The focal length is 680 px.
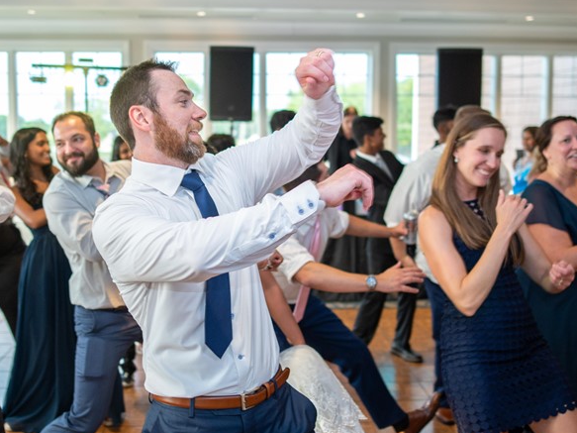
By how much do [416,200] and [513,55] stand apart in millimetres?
6880

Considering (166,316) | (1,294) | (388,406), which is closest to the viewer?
(166,316)

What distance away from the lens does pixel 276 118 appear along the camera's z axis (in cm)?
388

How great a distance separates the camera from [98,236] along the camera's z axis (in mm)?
1515

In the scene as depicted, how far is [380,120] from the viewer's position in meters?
5.83

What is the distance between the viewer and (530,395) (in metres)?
2.20

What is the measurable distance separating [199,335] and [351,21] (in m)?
8.02

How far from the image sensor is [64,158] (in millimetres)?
3213

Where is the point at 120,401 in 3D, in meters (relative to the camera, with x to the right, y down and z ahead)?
(-0.93, 1.02, 3.75)

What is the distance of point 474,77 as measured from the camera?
911cm

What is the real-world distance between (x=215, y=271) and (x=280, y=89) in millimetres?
8702

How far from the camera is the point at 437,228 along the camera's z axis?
2365mm

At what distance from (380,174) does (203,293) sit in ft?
14.0

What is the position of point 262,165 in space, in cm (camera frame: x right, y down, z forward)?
(-7, -14, 184)

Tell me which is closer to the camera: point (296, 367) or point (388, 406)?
point (296, 367)

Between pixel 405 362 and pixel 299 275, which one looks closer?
pixel 299 275

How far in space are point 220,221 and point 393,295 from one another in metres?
5.71

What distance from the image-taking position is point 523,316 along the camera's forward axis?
7.60 ft

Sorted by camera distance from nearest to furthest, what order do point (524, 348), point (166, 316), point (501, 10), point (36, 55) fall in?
point (166, 316) → point (524, 348) → point (501, 10) → point (36, 55)

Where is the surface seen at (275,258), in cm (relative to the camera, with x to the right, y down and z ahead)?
(-5, 15, 248)

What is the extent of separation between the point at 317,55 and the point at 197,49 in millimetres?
8164

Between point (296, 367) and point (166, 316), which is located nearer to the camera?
point (166, 316)

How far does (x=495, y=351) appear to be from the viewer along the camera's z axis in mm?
2257
